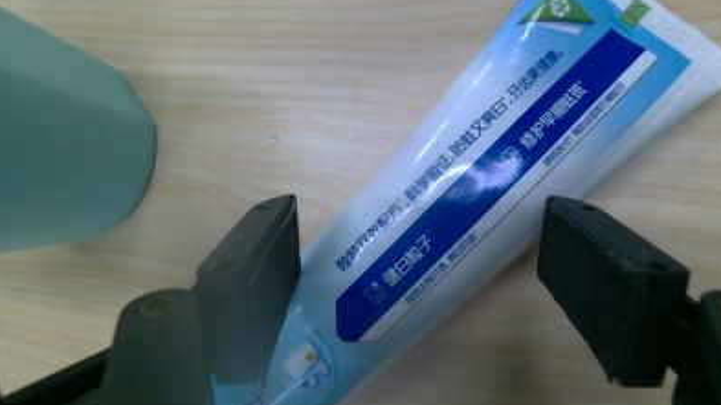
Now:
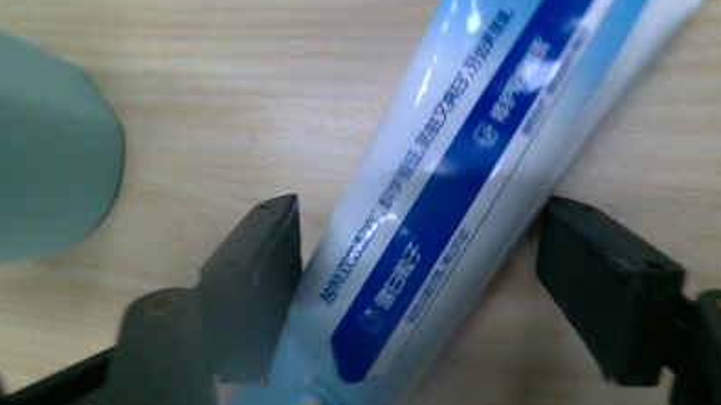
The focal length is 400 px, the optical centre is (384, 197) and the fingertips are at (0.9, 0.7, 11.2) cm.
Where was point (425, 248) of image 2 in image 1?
[436, 242]
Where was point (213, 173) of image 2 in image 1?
[237, 167]
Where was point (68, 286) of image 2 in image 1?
[99, 270]
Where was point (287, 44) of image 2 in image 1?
[308, 54]
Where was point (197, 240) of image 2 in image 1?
[220, 229]
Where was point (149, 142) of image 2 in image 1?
[179, 139]
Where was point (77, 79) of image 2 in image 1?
[116, 82]
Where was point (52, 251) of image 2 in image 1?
[83, 238]
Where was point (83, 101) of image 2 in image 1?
[120, 101]
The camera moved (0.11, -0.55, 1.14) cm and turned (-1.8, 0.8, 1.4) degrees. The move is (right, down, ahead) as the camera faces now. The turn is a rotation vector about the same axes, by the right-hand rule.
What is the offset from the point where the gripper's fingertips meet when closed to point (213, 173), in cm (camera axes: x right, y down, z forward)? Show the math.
Same point in image 1: (237, 167)
Lens distortion: small
With the camera's turn undone = (237, 167) rotated by (1.8, -0.8, -1.4) degrees = (229, 158)
Disparity in x = 229 - 213 = 16 px
Pixels from centre = 229 - 384 = -155 px
Depth = (focal length · move right - pixels from centre · move ahead) / disparity = (400 · 0.11 - (-155) · 1.14) / 16 = (44 - (-176.7)) / 16 = 220.7 / 16 = 13.8 cm
Right of the camera = (x - centre x) · depth / focal length = (213 - 384) · 13.8 / 400 = -5.9 cm
Down from the camera = (y - centre y) · depth / focal length = (173 - 197) · 13.8 / 400 = -0.8 cm
Offset = (right, down, depth) - fingertips = (-5.9, -0.8, 13.8) - (0.9, 0.7, 11.2) = (-6.8, -1.5, 2.6) cm
Between the fingers? no
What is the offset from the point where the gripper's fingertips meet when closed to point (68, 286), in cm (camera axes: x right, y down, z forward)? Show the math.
Same point in image 1: (99, 270)
Lens distortion: small
With the camera's turn undone = (99, 270) rotated by (1.8, -0.8, -1.4) degrees = (94, 265)
Disparity in x = 94 - 68 = 26 px
Pixels from centre = 94 - 384 = -290 px
Depth = (focal length · move right - pixels from centre · move ahead) / disparity = (400 · 0.11 - (-290) · 1.14) / 26 = (44 - (-330.6)) / 26 = 374.6 / 26 = 14.4 cm
Right of the camera ≈ -11.5 cm
Down from the camera ≈ 3.3 cm
Offset = (right, down, depth) - fingertips = (-11.5, 3.3, 14.4) - (0.9, 0.7, 11.2) = (-12.4, 2.6, 3.2) cm
Between the fingers? no
